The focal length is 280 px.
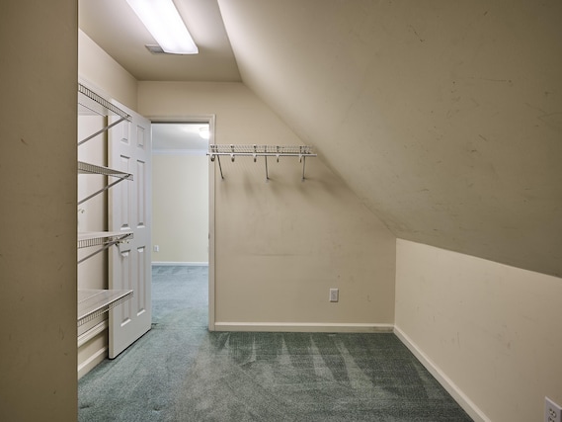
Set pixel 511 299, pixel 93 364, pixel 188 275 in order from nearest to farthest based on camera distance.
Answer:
pixel 511 299
pixel 93 364
pixel 188 275

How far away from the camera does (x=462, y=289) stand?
64.3 inches

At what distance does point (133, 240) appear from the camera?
2412mm

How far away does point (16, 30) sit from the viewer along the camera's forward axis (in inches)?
26.1

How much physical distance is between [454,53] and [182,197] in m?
5.46

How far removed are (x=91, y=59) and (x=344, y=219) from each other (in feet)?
7.56

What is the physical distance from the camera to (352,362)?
2.07 meters

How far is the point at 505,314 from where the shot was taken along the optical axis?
132 cm

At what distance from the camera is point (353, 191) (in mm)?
2505

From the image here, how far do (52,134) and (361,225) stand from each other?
2.29 m

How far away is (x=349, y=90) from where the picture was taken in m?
1.17

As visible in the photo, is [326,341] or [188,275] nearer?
[326,341]

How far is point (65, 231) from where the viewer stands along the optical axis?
2.73 ft

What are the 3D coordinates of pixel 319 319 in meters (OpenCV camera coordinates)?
(0.36, 1.01, 2.58)

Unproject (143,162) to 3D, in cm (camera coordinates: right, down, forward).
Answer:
(-124, -44, 255)

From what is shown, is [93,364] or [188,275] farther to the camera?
[188,275]

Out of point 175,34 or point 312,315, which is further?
point 312,315

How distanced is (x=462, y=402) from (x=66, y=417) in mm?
1905

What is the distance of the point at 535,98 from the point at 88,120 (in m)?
2.34

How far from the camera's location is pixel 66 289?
840 mm

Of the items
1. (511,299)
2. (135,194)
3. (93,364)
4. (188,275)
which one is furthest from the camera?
(188,275)

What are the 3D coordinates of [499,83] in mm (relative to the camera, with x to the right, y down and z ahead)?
(506, -295, 637)

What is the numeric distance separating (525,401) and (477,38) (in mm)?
1483
